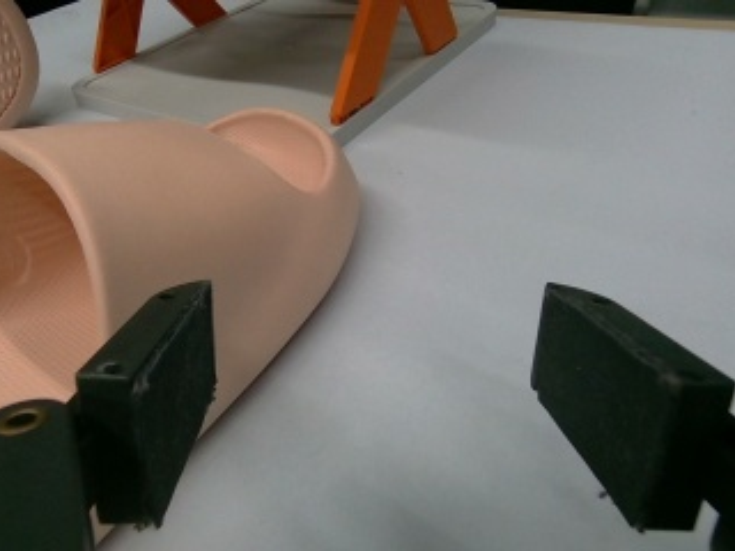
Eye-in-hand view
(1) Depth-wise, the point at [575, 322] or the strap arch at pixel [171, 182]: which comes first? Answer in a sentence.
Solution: In the depth comparison of the point at [575, 322] and the strap arch at pixel [171, 182], the closer one is the point at [575, 322].
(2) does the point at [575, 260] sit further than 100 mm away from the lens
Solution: Yes.
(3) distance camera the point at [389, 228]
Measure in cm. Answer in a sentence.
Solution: The point at [389, 228] appears at a camera distance of 22.6 cm.
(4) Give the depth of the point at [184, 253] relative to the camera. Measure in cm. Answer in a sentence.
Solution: In this image, the depth of the point at [184, 253] is roughly 13.5 cm.
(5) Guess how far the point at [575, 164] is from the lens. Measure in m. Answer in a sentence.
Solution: From where the picture was taken, the point at [575, 164] is about 0.251 m away.
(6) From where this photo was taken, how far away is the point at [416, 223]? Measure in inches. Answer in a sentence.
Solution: The point at [416, 223] appears at a camera distance of 8.9 in.
